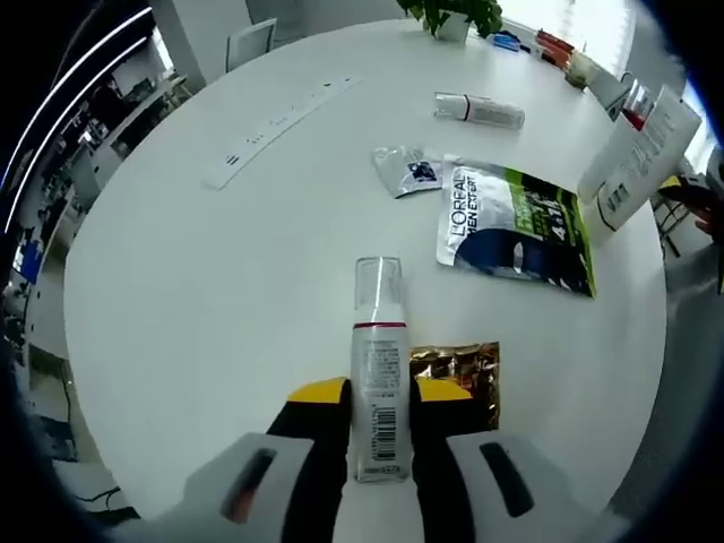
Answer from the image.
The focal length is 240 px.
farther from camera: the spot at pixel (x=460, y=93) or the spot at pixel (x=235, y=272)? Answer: The spot at pixel (x=460, y=93)
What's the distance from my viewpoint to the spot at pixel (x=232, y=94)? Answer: ~35.6 cm
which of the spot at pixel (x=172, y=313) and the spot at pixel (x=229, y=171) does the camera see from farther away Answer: The spot at pixel (x=229, y=171)
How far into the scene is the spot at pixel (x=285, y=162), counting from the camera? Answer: ~21.8 cm
